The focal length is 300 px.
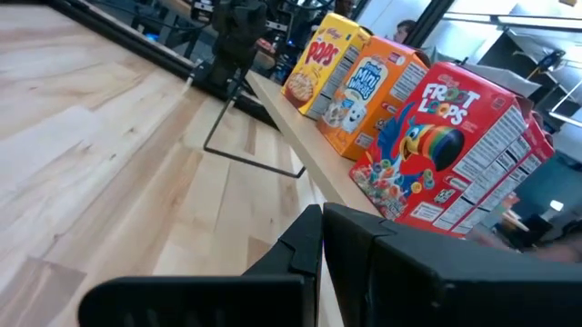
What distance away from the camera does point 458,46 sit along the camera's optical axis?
13.544 ft

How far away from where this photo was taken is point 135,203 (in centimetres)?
31.6

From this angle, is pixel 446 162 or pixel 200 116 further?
pixel 200 116

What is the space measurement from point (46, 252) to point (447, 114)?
0.325m

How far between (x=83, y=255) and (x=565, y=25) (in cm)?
496.2

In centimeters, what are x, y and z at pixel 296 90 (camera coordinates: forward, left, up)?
(40.1, -0.5, 10.3)

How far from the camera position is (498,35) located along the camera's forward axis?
397.0 cm

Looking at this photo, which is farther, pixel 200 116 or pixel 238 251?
pixel 200 116

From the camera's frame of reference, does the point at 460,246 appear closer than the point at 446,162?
Yes

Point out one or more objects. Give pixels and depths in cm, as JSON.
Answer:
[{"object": "red box", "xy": [445, 144], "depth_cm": 22.0}, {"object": "yellow box", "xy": [317, 59], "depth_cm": 38.0}, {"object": "orange box", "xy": [369, 86], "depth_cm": 31.2}]

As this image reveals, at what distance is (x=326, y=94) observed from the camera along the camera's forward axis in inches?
14.49

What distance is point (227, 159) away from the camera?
0.520 m

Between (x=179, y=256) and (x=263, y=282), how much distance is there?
285 millimetres

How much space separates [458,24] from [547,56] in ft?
3.954

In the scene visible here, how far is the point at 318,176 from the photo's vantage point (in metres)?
0.251

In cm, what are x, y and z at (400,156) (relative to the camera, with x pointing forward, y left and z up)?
(24.6, -9.0, 0.8)

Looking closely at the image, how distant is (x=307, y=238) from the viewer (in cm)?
7.4

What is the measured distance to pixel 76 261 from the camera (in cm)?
22.9
